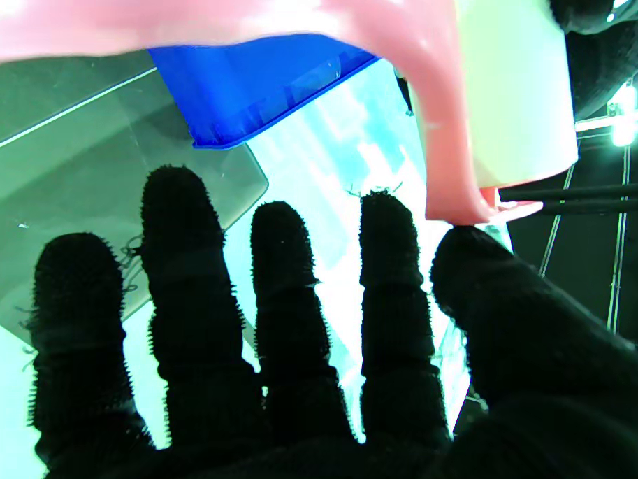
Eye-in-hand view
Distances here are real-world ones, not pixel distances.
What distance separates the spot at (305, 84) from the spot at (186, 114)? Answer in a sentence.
The spot at (305, 84) and the spot at (186, 114) are 15.1 cm apart.
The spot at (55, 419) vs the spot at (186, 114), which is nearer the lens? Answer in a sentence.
The nearer to the camera, of the spot at (55, 419) and the spot at (186, 114), is the spot at (55, 419).
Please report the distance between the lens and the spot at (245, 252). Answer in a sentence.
From the viewpoint of this photo, the spot at (245, 252) is 56.3 cm away.
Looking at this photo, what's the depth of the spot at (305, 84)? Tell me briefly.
The spot at (305, 84) is at a depth of 37.9 cm.
